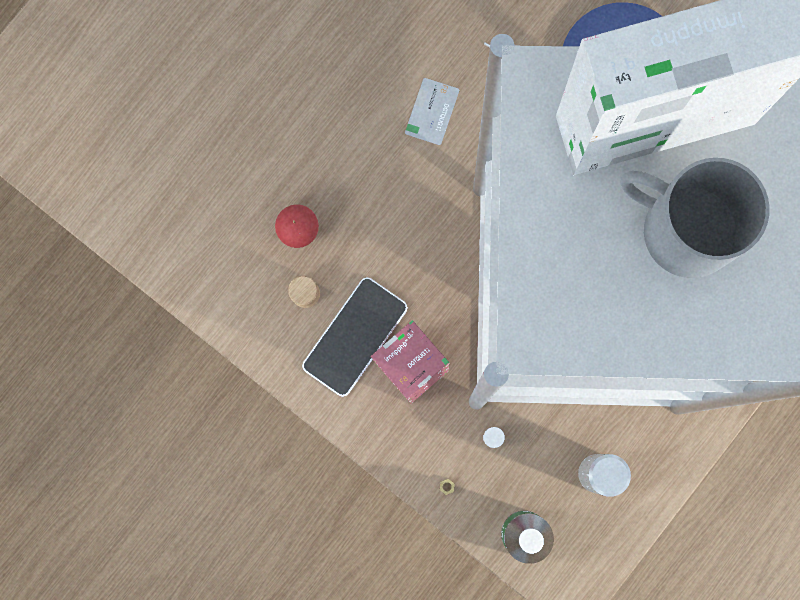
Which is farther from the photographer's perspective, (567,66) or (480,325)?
(480,325)

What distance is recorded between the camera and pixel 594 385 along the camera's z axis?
1346 mm

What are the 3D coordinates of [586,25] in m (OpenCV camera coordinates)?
(0.263, -0.387, 1.824)

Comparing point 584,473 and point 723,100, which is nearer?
point 723,100

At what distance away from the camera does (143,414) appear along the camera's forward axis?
2.522 m

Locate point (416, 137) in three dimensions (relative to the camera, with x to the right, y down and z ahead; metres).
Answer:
(0.023, -0.229, 1.825)

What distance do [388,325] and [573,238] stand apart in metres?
0.667

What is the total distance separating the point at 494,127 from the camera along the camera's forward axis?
54.39 inches

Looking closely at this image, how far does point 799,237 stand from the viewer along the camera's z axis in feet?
3.751

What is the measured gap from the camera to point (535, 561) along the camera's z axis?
64.96 inches

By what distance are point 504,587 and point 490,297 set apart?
1.236 meters

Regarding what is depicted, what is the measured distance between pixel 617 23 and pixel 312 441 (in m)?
1.063

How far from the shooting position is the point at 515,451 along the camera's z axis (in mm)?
1771

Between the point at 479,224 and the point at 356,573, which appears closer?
the point at 479,224

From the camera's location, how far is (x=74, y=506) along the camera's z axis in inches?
98.65

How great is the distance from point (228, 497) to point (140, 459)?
0.188m

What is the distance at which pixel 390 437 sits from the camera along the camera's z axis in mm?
1779
